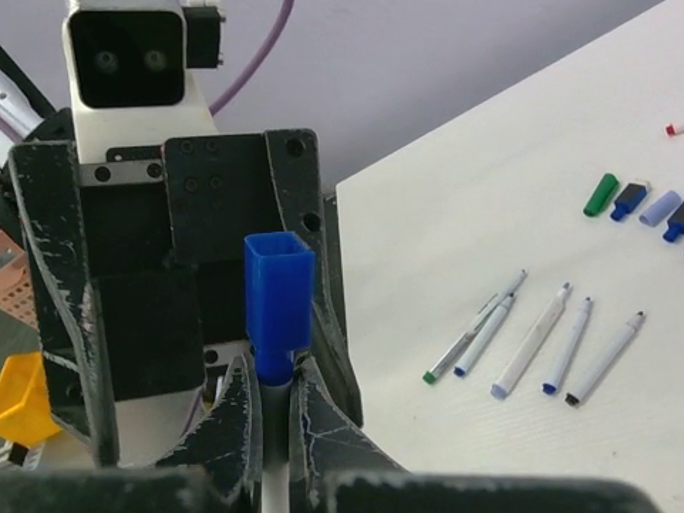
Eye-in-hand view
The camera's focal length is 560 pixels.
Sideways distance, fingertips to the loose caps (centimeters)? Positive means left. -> -29.3
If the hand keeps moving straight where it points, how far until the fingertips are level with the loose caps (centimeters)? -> 24.4
